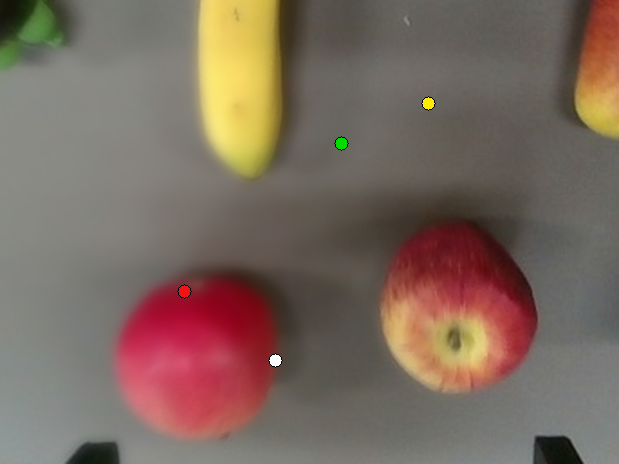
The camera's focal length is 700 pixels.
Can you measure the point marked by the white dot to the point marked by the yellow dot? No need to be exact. The point marked by the yellow dot lies at a distance from the point marked by the white dot of about 0.15 meters.
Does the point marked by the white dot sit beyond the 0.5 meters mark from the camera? no
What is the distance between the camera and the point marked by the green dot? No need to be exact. From the lens, the point marked by the green dot is about 0.33 meters away.
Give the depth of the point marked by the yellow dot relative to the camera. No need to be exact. The depth of the point marked by the yellow dot is 0.31 meters.
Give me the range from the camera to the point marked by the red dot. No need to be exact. In this image, the depth of the point marked by the red dot is roughly 0.34 meters.
